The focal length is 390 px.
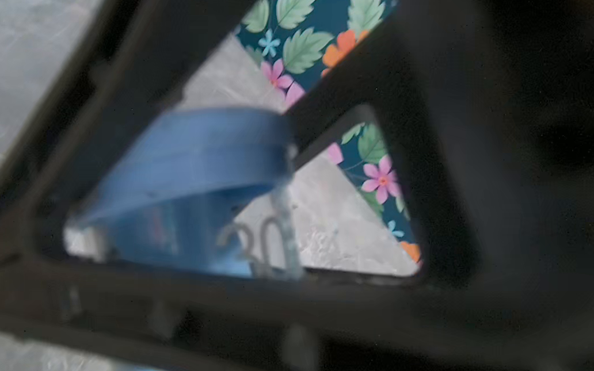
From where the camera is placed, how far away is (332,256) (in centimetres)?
40.4

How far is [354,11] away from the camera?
52.2 cm

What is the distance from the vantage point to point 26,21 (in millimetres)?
328

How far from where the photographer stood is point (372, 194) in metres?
0.536

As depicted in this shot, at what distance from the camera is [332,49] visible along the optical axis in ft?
1.797
